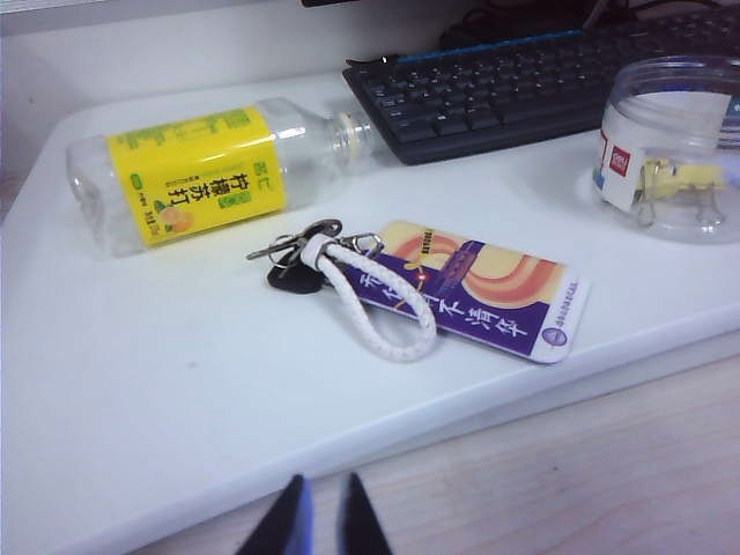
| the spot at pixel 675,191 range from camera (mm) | 272 |
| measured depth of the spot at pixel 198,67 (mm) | 529 |
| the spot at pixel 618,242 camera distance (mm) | 285 |
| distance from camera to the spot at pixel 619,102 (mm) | 280 |
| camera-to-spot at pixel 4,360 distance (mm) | 243 |
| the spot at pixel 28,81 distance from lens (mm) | 498 |
